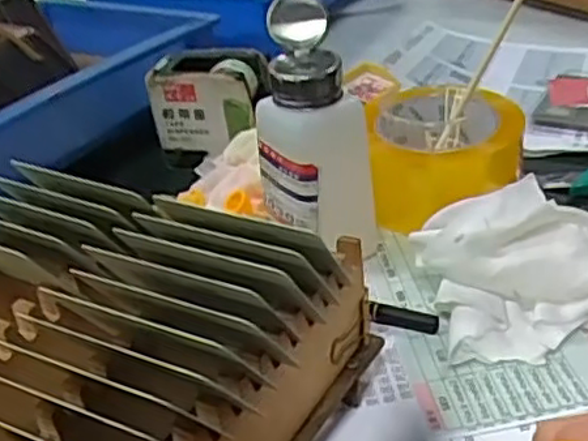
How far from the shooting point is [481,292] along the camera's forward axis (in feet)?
1.346

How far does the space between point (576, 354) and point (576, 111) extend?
0.856 ft

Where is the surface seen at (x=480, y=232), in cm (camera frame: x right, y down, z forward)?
(9.6, 0.6, 40.3)

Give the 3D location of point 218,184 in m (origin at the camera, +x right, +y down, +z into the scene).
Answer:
(-0.052, -0.025, 0.549)

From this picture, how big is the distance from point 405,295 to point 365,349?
7.3 cm

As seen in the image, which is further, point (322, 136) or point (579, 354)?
point (322, 136)

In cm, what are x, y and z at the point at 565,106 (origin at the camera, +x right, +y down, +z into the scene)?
(20.7, -8.7, 59.4)

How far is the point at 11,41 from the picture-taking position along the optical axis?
0.560 meters

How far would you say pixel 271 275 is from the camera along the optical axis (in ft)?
1.065

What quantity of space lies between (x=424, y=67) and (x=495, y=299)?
11.07 inches

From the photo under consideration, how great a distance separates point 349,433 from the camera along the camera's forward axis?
1.184 ft

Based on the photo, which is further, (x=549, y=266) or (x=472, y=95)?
(x=472, y=95)

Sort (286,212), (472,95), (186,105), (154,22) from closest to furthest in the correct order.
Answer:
(286,212) → (472,95) → (186,105) → (154,22)

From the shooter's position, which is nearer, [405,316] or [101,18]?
[405,316]

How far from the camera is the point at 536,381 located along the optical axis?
376 millimetres

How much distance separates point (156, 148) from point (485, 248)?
28.4 centimetres

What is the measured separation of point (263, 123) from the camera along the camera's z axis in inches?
17.38

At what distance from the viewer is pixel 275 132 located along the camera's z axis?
43.1cm

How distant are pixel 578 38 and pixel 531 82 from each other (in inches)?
4.16

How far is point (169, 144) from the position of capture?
1.945 ft

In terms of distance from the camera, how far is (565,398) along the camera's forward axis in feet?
1.199

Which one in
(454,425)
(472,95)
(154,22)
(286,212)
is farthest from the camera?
(154,22)

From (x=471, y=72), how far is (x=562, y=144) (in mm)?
137
